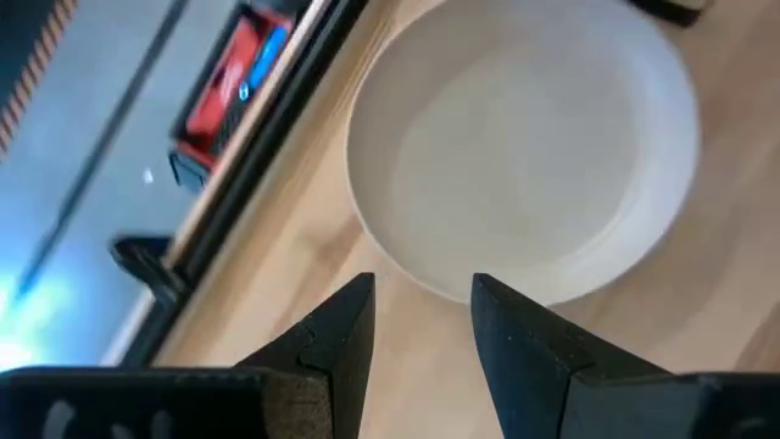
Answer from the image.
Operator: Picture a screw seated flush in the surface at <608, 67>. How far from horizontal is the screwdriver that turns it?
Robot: 36 degrees
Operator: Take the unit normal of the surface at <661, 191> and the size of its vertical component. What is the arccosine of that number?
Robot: 47 degrees
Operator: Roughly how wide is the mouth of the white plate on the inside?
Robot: 19.0cm
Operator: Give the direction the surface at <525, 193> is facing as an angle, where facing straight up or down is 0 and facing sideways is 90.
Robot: 1 degree
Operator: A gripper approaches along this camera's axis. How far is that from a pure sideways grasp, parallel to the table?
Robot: 72 degrees
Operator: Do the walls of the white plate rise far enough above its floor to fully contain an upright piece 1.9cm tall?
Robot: yes
